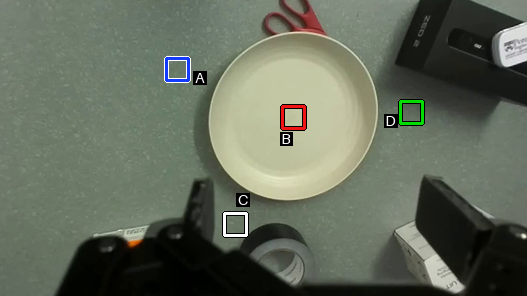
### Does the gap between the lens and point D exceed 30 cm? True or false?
true

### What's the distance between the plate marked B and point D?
around 19.0 cm

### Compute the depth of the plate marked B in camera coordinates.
around 60.2 cm

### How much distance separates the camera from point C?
around 64.0 cm

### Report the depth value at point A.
around 56.0 cm

